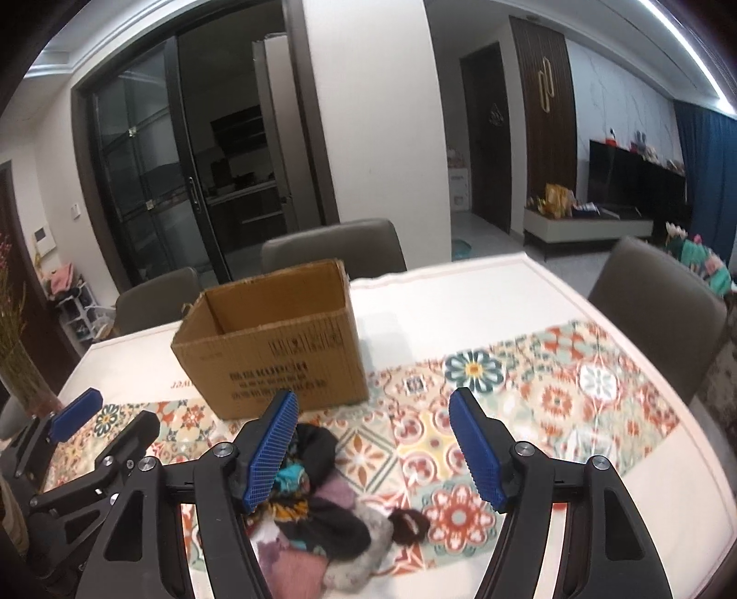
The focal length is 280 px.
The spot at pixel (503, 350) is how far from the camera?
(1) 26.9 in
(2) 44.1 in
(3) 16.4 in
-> 3
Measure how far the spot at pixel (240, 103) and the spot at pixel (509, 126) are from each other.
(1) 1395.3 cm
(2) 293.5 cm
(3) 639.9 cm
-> 2
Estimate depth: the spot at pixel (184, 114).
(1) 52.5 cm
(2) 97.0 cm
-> 2
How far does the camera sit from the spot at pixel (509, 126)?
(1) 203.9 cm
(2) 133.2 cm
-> 1
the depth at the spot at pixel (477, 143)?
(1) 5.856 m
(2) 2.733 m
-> 2
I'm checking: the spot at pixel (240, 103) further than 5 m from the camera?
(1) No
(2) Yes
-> 1
